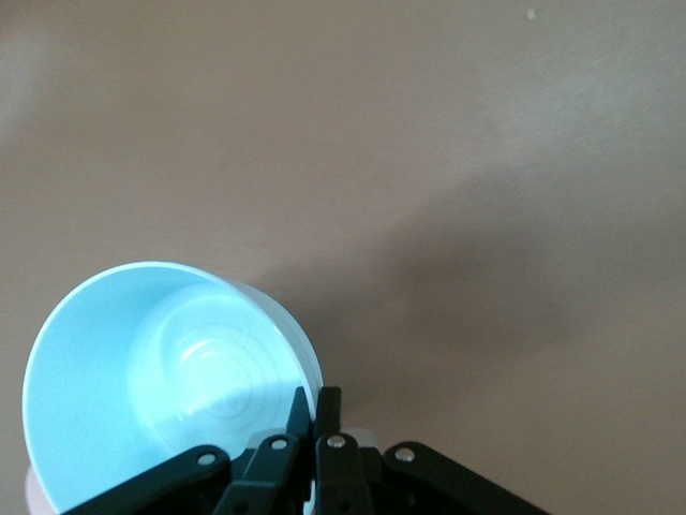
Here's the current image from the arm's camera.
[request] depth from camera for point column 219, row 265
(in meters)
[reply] It's roughly 0.331 meters from the lens.
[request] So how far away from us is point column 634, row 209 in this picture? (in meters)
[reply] 0.244 meters or so.
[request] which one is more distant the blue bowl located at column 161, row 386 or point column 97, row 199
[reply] Probably point column 97, row 199.
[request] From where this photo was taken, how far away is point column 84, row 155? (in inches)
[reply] About 14.0 inches from the camera.
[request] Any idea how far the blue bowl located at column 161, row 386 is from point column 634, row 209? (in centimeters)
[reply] 27.5 centimeters or so.
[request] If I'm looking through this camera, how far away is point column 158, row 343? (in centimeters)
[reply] The depth is 18.7 centimeters.
